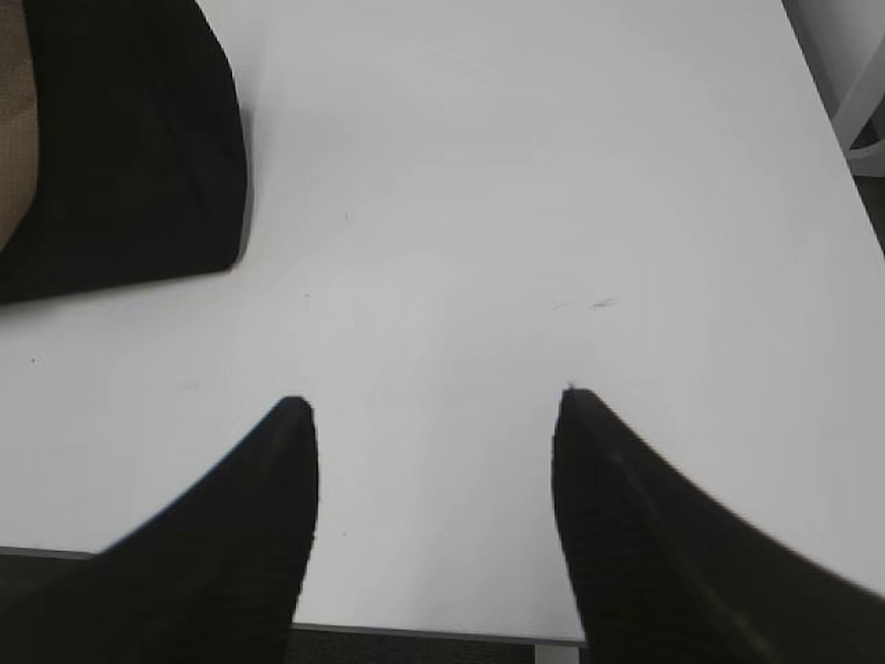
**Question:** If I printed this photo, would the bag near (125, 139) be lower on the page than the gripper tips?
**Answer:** No

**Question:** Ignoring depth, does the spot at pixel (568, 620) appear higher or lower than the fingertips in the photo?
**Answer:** Lower

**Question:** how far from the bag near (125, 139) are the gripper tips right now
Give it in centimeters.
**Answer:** Approximately 30.7 centimeters

